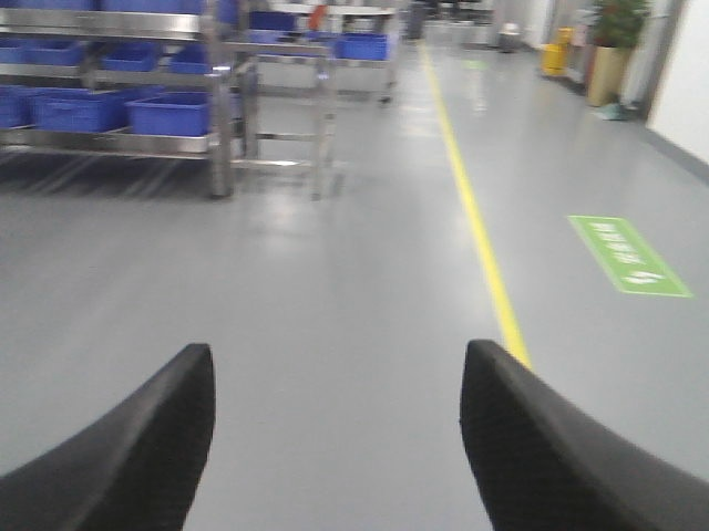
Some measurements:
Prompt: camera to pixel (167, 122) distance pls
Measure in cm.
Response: Close to 260.9 cm.

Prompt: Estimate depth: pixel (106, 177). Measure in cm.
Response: It's about 310.8 cm away.

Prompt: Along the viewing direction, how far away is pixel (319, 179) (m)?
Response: Pixel (319, 179) sits about 2.856 m away.

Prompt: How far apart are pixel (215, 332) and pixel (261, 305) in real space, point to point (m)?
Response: That's roughly 0.210 m.

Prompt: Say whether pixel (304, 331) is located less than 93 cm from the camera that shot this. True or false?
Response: False

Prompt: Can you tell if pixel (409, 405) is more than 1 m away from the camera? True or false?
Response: True

